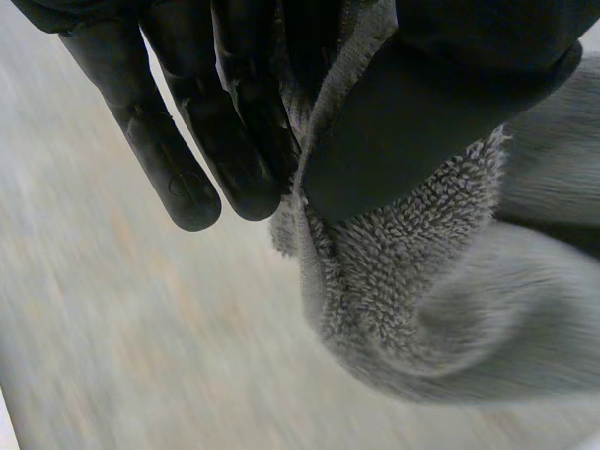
> Distance of pixel x=183, y=348 from the lens?
55.6 cm
> Distance of pixel x=11, y=208 from the lens?
58.8 cm
> Distance of pixel x=492, y=443 from the lens?
55.3 cm
> Distance of pixel x=1, y=251 from the lens?
57.3 cm
> Distance of pixel x=183, y=242 from the lens?
59.2 cm
